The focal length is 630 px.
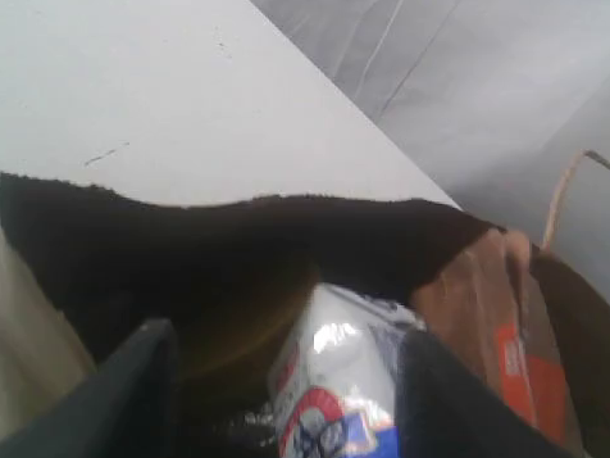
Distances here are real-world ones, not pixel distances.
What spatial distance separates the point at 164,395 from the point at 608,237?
584 mm

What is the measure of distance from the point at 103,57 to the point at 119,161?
116mm

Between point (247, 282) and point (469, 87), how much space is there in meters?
0.481

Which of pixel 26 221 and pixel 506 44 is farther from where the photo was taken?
pixel 506 44

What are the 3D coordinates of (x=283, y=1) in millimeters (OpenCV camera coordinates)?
(-25, -273, 750)

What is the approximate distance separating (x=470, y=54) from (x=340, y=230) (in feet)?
1.520

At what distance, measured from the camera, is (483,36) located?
0.600 m

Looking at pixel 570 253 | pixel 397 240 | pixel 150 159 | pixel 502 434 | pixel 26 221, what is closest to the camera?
pixel 502 434

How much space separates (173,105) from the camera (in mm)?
555

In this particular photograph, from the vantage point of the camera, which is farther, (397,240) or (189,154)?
(189,154)

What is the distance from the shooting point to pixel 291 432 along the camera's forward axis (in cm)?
18.2

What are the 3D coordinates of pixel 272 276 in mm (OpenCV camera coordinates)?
(-11, 16, 218)

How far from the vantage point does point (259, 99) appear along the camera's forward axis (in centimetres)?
59.6

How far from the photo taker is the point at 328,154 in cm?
58.9

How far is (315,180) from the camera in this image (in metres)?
0.567

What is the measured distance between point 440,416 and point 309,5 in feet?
2.280

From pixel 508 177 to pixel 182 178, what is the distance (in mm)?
332

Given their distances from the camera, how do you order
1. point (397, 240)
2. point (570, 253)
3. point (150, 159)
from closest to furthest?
point (397, 240) → point (150, 159) → point (570, 253)

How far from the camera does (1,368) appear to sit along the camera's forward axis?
10.69 inches

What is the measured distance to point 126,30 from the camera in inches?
23.00

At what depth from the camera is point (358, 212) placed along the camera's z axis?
213mm

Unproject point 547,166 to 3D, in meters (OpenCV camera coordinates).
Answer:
(0.231, -0.060, 0.608)

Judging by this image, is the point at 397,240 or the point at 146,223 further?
the point at 397,240
